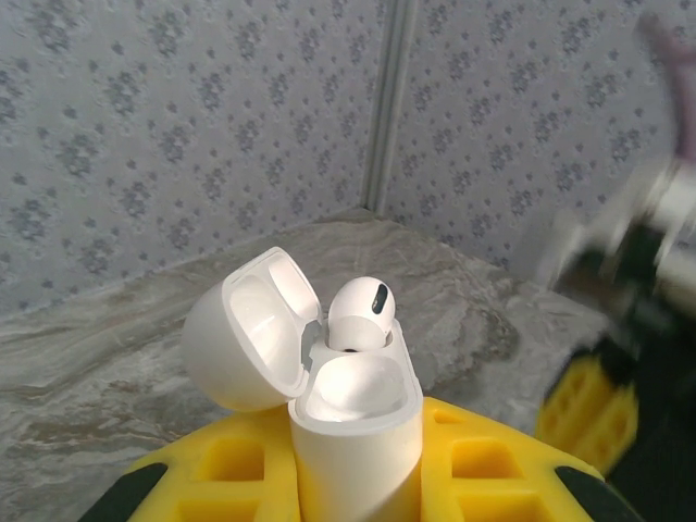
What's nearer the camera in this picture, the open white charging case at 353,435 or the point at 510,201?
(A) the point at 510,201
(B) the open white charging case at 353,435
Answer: B
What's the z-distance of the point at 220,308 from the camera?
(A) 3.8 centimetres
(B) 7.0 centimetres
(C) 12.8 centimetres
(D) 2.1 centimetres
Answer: B
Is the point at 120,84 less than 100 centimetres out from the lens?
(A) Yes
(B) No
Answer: A
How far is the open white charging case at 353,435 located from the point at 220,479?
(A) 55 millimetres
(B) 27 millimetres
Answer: B
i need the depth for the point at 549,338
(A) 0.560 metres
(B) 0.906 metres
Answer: A
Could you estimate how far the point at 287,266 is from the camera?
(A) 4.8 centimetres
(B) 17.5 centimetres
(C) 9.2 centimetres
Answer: C
